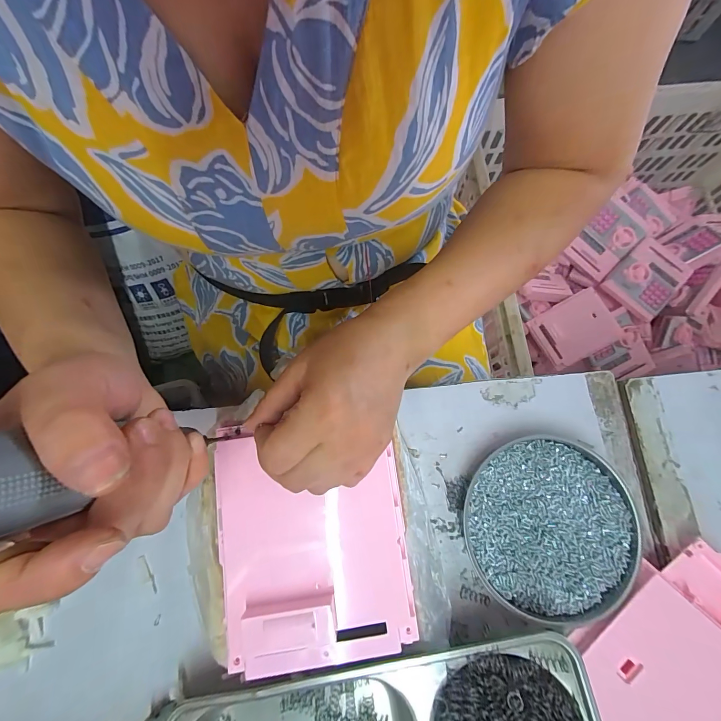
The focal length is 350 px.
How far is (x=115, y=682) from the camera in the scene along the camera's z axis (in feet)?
0.871

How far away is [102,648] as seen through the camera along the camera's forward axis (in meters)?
0.271

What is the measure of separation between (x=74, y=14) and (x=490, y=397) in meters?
0.335

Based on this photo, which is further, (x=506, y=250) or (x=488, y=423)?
(x=488, y=423)

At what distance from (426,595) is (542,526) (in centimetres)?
11.0

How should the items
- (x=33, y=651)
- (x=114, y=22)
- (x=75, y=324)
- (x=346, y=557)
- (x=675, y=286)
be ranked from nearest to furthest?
1. (x=114, y=22)
2. (x=75, y=324)
3. (x=346, y=557)
4. (x=33, y=651)
5. (x=675, y=286)

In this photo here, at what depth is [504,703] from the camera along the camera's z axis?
22.1cm

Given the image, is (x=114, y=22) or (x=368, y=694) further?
(x=368, y=694)

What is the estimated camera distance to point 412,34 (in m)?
0.145

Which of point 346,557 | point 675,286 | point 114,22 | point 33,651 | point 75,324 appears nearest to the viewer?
point 114,22

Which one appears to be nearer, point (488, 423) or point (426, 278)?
point (426, 278)

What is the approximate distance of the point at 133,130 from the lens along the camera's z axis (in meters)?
0.161

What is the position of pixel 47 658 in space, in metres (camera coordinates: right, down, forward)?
(-0.240, 0.228, 0.266)

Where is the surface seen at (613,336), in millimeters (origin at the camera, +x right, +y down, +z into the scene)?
(549, -52, 752)

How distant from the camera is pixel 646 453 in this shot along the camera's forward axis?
29.6 cm

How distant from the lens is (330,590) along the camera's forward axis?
231mm

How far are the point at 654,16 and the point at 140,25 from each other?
10.56 inches

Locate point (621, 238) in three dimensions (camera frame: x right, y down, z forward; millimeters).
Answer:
(588, -275, 782)

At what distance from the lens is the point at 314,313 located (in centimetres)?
34.7

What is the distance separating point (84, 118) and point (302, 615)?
0.949 ft

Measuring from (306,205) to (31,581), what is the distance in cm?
19.3

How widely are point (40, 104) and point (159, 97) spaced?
0.176ft

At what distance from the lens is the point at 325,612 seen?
0.215 metres
